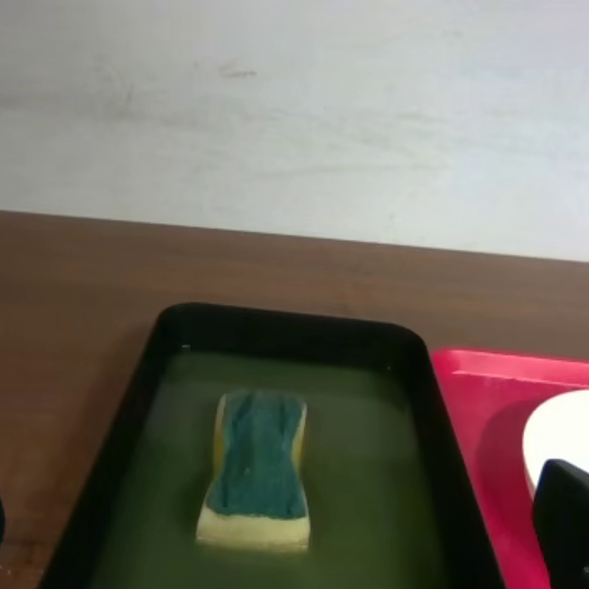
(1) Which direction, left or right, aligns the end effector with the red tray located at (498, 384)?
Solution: right
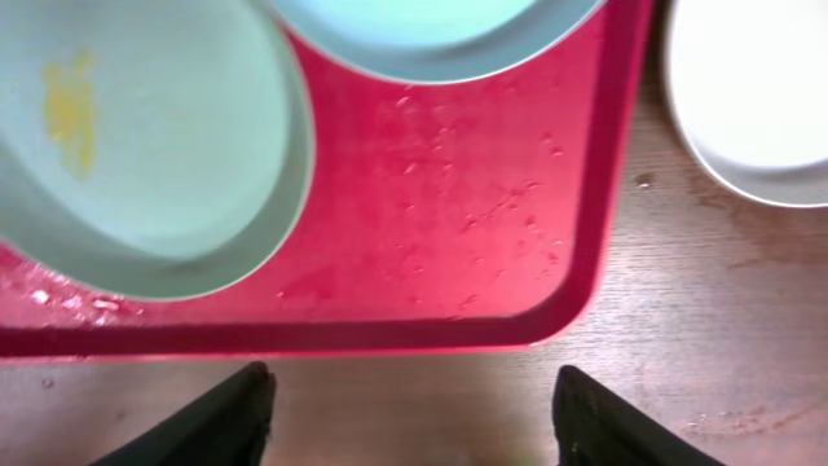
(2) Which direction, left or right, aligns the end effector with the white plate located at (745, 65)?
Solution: right
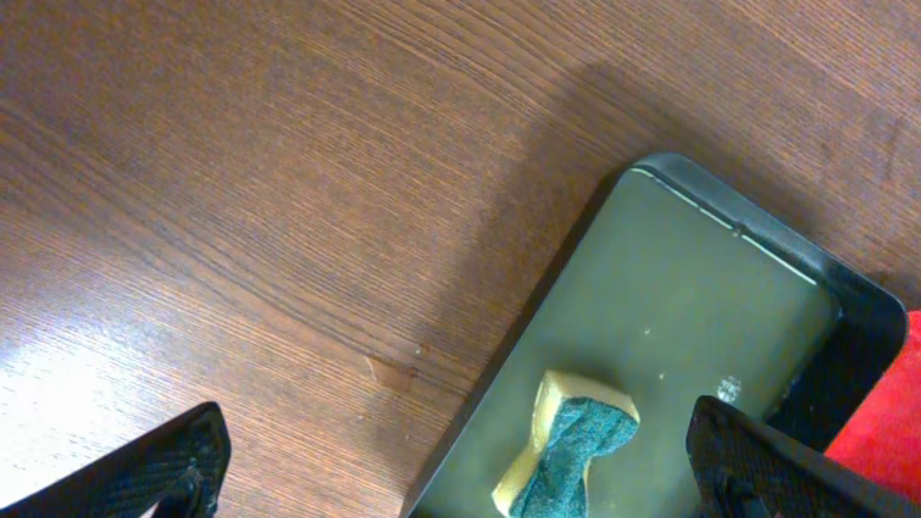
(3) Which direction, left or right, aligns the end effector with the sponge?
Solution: right
